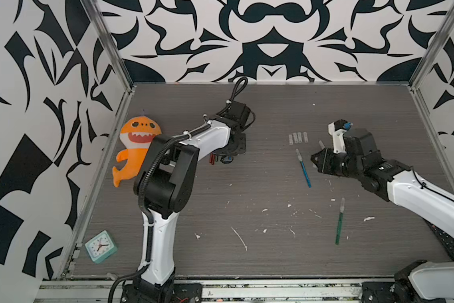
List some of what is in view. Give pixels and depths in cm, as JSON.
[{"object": "green knife", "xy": [342, 208], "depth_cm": 89.7}, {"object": "black corrugated cable", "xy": [142, 266], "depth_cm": 63.4}, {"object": "orange shark plush toy", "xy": [136, 135], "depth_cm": 95.9}, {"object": "small teal square clock", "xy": [101, 247], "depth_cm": 81.4}, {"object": "blue knife", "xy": [306, 174], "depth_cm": 97.6}]
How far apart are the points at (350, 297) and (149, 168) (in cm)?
60.3
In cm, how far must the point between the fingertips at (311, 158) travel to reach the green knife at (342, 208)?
18.1
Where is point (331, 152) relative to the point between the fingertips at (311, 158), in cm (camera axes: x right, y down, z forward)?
3.4, -3.0, -9.7
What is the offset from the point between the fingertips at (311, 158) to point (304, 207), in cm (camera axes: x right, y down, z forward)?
-1.4, 15.2, 3.9
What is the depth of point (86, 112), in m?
0.993
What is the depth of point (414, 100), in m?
1.223
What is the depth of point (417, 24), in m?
1.068
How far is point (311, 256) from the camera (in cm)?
82.3
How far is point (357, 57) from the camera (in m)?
1.186
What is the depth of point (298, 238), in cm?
85.7
